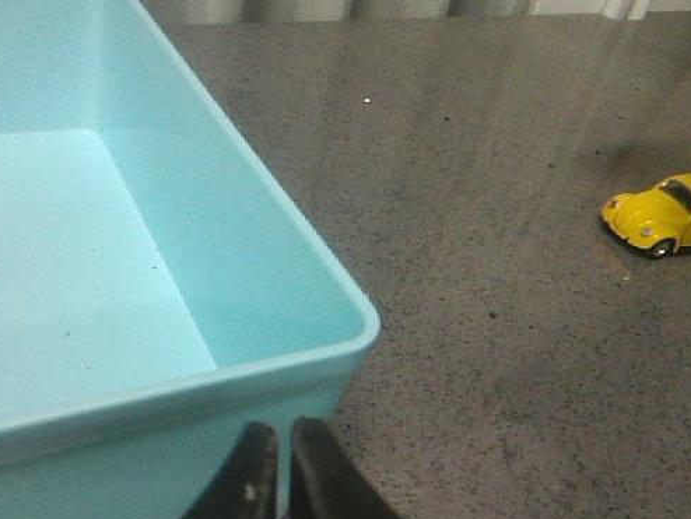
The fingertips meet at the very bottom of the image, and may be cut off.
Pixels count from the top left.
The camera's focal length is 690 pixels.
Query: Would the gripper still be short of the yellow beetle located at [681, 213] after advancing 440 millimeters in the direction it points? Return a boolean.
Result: false
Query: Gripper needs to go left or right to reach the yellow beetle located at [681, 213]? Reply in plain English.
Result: Right, I think.
